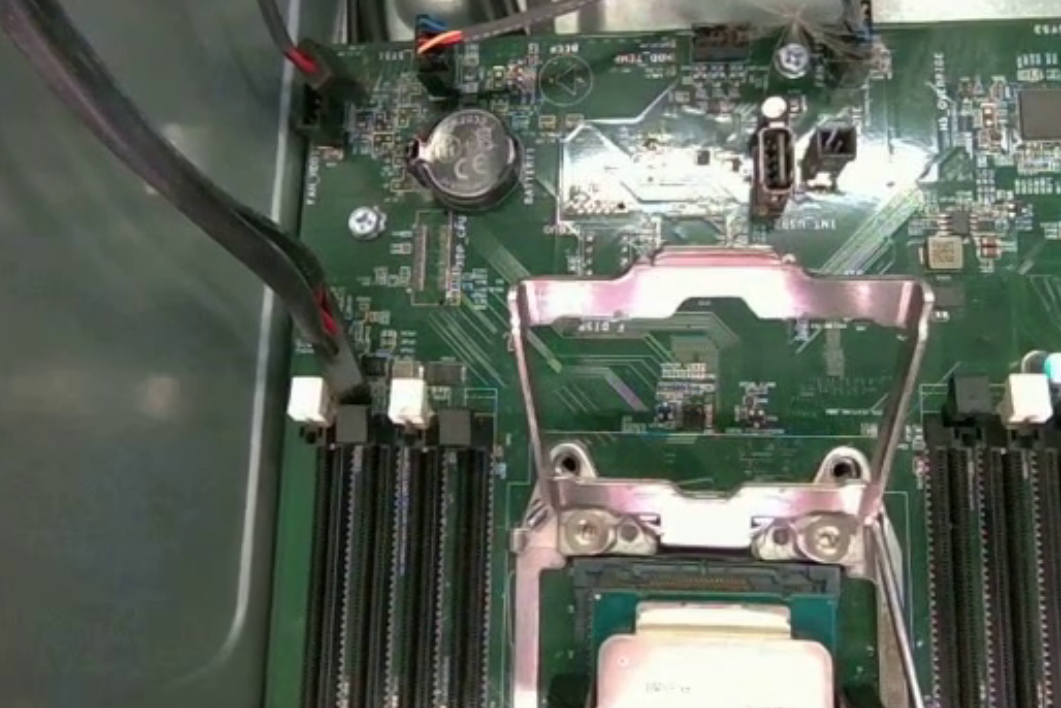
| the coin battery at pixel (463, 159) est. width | 2.2 cm |
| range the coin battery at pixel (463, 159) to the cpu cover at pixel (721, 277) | 8.4 cm |
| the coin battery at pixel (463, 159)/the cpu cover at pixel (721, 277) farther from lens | the coin battery |
